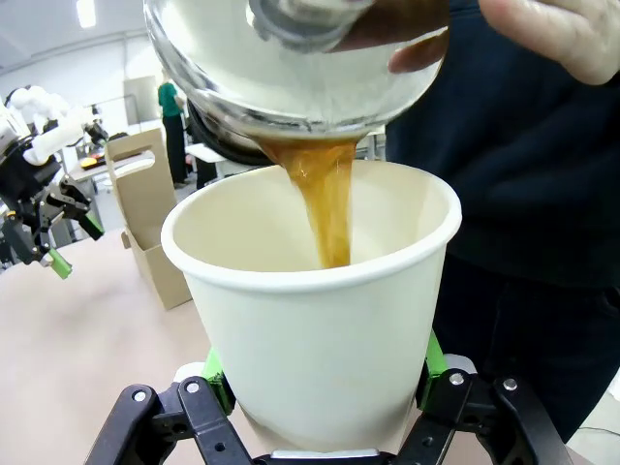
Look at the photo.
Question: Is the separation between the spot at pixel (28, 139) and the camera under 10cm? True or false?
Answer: False

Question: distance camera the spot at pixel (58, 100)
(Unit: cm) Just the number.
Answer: 192

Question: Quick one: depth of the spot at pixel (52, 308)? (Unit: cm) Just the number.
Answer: 46

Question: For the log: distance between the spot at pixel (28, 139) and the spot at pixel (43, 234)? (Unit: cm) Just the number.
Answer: 11

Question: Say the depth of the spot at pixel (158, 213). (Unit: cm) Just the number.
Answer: 49

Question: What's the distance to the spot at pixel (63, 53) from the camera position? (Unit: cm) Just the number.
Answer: 424

